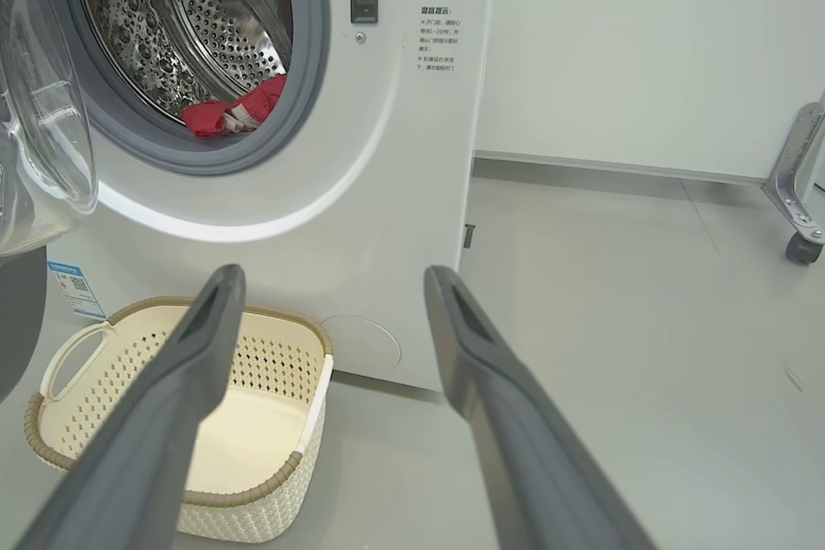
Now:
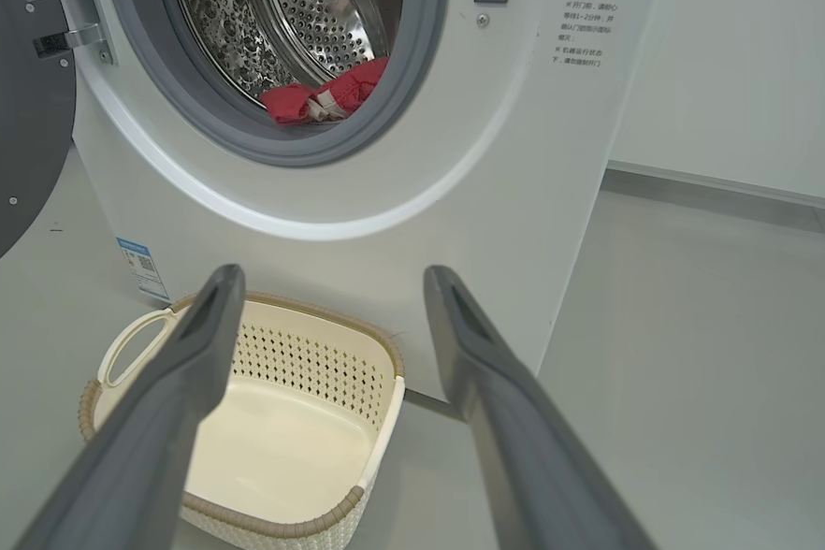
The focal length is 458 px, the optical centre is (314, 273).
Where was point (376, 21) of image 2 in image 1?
[284, 40]
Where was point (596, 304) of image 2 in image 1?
[503, 281]
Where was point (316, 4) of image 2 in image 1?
[227, 25]
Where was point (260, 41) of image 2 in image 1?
[176, 62]
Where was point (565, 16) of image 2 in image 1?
[421, 31]
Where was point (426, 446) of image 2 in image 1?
[362, 421]
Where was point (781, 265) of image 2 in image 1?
[656, 232]
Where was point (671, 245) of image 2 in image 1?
[564, 224]
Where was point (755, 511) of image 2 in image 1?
[643, 439]
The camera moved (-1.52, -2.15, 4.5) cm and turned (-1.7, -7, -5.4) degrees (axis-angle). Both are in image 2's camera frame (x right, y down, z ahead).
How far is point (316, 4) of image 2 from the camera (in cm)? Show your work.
Same point in image 1: (227, 25)
Lens distortion: small
Without the rotation = (227, 25) rotated by (1.7, 7, 5.4) degrees = (307, 6)
Disparity in x = 307 - 316 = -9 px, too small to triangulate
Depth ≈ 68.8 cm
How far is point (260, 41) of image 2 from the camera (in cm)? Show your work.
Same point in image 1: (176, 62)
Lens distortion: small
Without the rotation = (176, 62) rotated by (1.7, 7, 5.4) degrees = (254, 42)
Disparity in x = 254 - 260 = -6 px, too small to triangulate
Depth ≈ 71.0 cm
